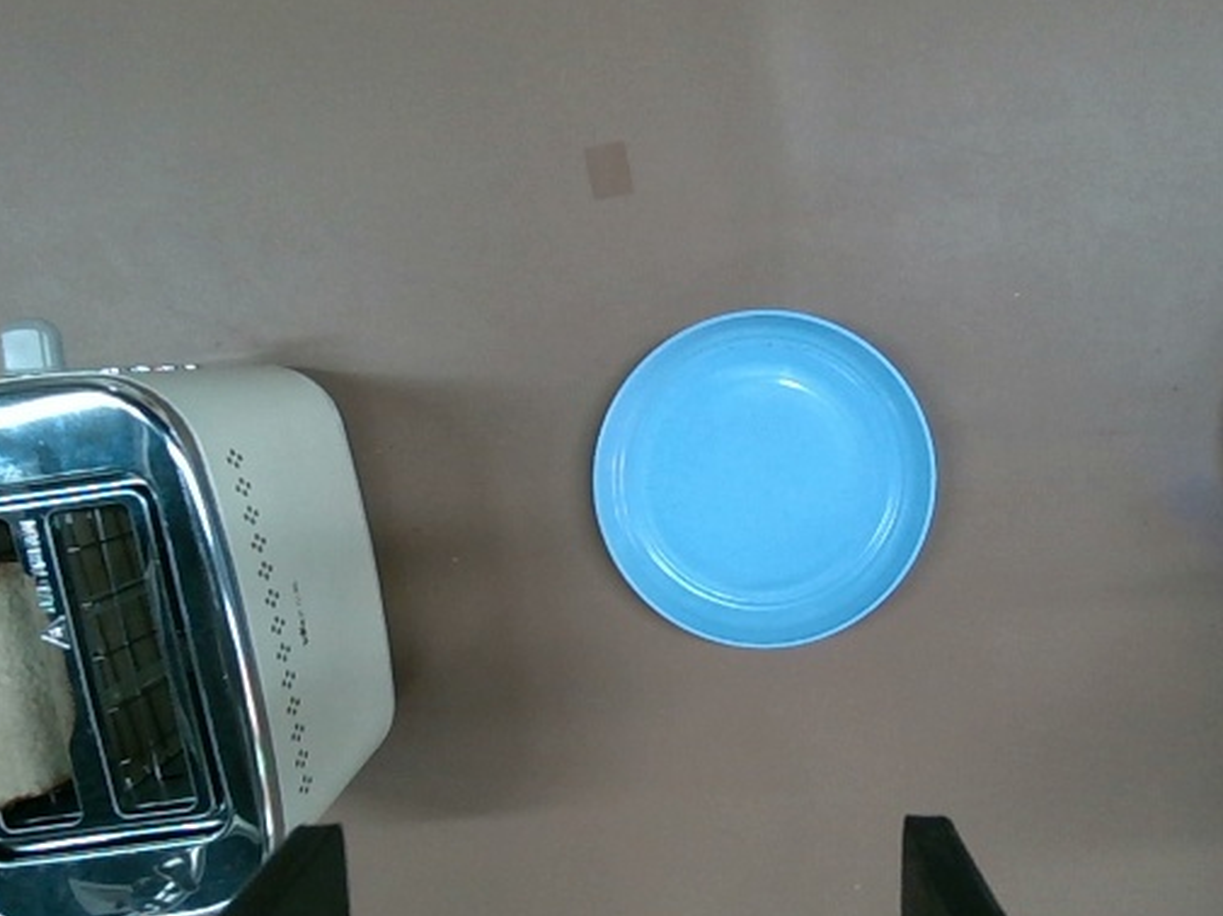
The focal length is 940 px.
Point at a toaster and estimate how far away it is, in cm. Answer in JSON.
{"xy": [180, 510], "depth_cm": 39.0}
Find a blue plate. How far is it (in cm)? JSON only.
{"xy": [766, 456], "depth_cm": 55.7}
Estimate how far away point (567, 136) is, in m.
0.539
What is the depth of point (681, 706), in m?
0.589
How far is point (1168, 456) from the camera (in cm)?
56.2
